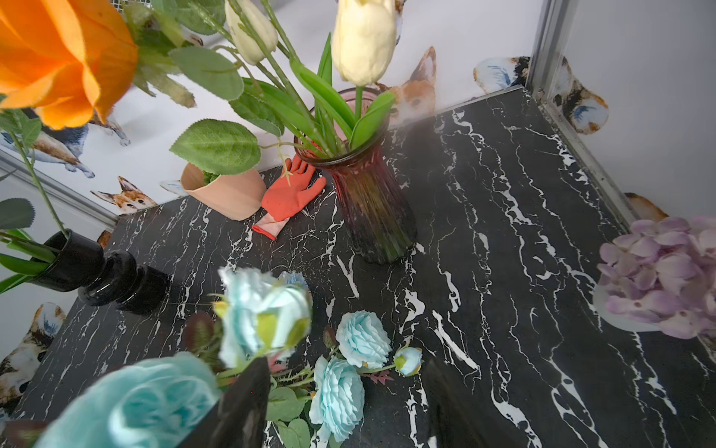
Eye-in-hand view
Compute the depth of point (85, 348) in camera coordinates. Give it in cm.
Maybe 53.8 cm.
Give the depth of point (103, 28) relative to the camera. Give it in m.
0.106 m, roughly.
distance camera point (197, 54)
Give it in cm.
Depth: 15.1 cm.
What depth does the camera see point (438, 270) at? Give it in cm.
Roughly 35.6 cm from the viewpoint.
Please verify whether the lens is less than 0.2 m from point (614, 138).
Nope
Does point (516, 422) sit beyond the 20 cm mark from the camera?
Yep
